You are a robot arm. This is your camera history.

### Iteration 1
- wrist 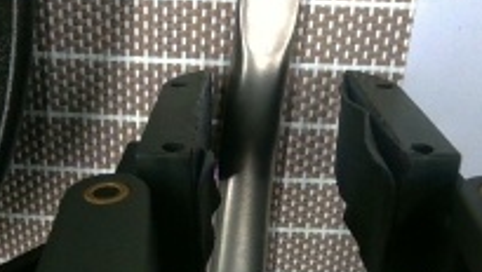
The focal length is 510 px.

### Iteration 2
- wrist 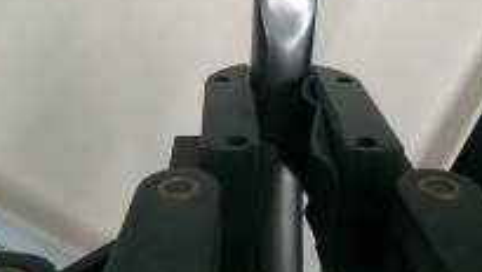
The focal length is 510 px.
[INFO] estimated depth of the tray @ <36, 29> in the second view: 15.3 cm.
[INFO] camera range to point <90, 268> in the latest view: 7.3 cm.
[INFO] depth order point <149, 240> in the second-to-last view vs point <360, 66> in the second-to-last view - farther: Point <360, 66> in the second-to-last view.
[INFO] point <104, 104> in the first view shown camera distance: 10.8 cm.
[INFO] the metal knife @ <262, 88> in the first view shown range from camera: 10.3 cm.
